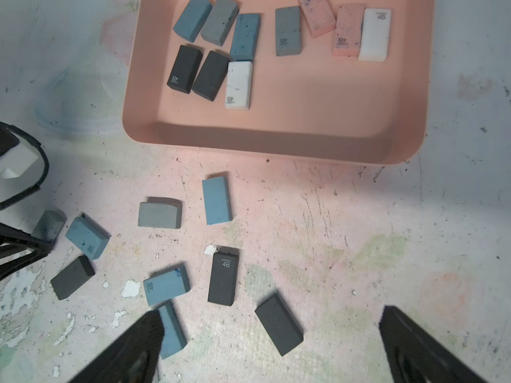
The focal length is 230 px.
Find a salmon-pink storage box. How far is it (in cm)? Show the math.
Position in the image: (335, 109)
Edges: (132, 54), (429, 73)
Size in pixels = sqrt((429 - 132)**2 + (73 - 54)**2) = 298 px
Real size ~ 27.8 cm
Distance from the camera = focal length * real size / size in pixels = 230 * 27.8 / 298 = 21.5 cm
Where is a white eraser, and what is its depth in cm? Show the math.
Position in the image: (374, 50)
Edges: (362, 33), (388, 36)
Size in pixels = sqrt((388 - 362)**2 + (36 - 33)**2) = 26 px
Real size ~ 2.5 cm
Distance from the camera = focal length * real size / size in pixels = 230 * 2.5 / 26 = 22.1 cm
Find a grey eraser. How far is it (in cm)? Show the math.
Position in the image: (223, 12)
Edges: (209, 15), (231, 26)
Size in pixels = sqrt((231 - 209)**2 + (26 - 15)**2) = 25 px
Real size ~ 2.8 cm
Distance from the camera = focal length * real size / size in pixels = 230 * 2.8 / 25 = 25.8 cm
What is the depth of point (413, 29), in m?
0.212
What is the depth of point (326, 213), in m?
0.223
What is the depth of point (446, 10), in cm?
22.2
